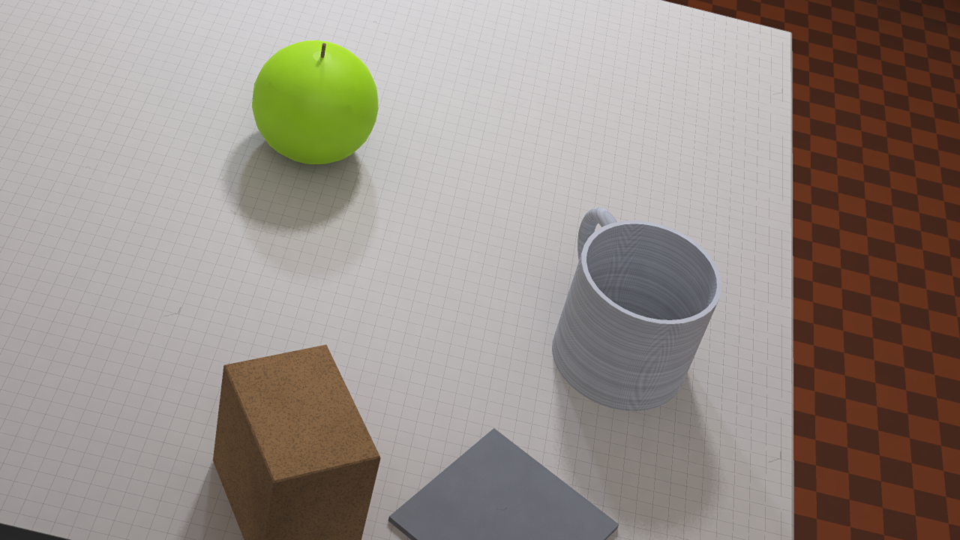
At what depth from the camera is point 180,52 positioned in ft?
3.62

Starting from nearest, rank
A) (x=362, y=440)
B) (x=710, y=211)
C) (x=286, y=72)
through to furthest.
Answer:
(x=362, y=440) < (x=286, y=72) < (x=710, y=211)

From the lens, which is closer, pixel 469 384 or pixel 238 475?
pixel 238 475

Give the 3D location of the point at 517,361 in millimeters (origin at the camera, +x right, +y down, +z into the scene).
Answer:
(23, 56, 953)

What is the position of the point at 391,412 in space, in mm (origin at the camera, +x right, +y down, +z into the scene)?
(-51, 83, 906)

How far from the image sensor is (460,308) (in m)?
0.98

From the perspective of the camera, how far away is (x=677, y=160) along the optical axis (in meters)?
1.12

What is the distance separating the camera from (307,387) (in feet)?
2.62

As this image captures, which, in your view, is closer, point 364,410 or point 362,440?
point 362,440

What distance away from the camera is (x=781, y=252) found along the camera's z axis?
1074 mm

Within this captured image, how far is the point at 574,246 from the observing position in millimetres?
1037

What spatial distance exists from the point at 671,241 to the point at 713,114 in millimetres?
250

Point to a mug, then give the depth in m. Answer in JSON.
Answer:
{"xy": [643, 284], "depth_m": 0.980}

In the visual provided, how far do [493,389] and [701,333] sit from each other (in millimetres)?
129

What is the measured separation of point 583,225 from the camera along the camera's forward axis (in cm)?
98.3

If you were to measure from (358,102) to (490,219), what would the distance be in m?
0.12

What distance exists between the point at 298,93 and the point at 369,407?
0.712 feet

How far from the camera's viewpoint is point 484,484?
876mm
